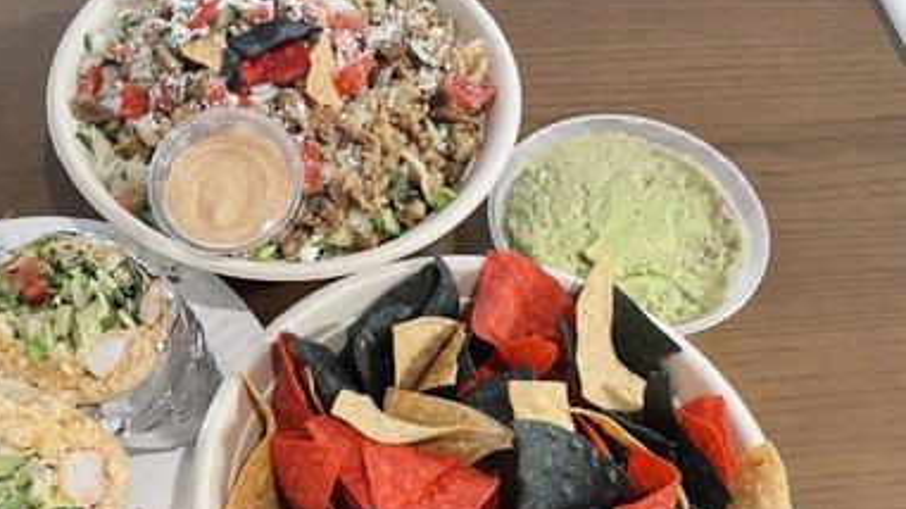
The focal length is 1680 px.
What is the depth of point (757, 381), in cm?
72.9
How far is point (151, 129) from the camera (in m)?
0.752
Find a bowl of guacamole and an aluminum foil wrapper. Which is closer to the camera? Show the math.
Bowl of guacamole: pixel (636, 215), depth ≈ 74.9 cm
Aluminum foil wrapper: pixel (165, 384), depth ≈ 66.5 cm
Comparison: 66.5 < 74.9
Answer: aluminum foil wrapper
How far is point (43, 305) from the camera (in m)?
0.651
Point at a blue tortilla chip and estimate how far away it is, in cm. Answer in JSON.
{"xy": [552, 503], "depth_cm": 58.4}
